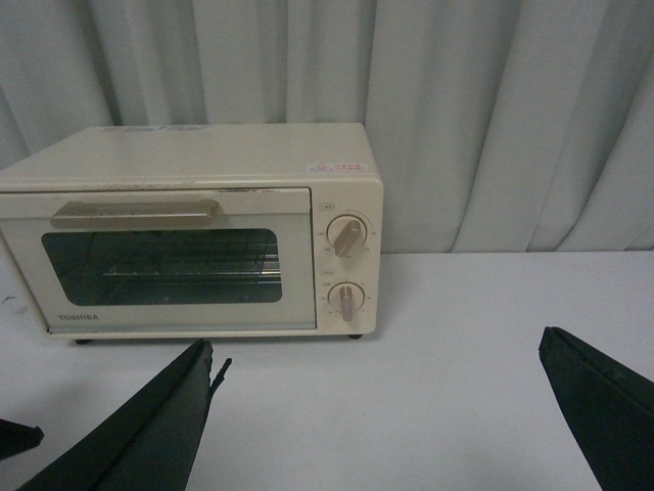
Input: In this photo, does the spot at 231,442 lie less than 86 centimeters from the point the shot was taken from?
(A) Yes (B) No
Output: A
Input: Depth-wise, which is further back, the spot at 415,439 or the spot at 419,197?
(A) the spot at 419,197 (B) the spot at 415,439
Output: A
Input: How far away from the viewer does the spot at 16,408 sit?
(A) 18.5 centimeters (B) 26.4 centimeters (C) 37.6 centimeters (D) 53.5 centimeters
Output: C
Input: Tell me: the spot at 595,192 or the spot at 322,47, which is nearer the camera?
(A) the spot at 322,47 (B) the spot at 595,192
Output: A
